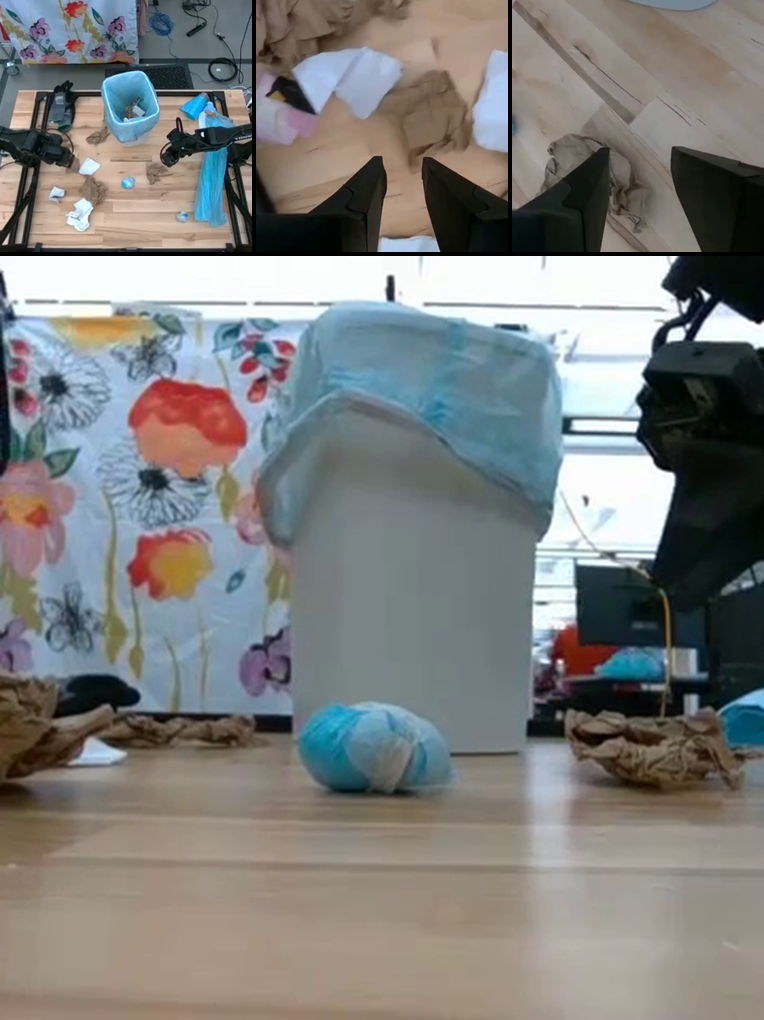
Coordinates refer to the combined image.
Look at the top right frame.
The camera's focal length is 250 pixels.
Query: Which ways, and how much each, should the gripper shift so its fingertips land on the brown wad near x=570, y=156 in inches? Reply in plain English.
Result: Reaching the brown wad near x=570, y=156 means the fingers travel 1.9 inches left, 1.9 inches down and 3.2 inches forward.
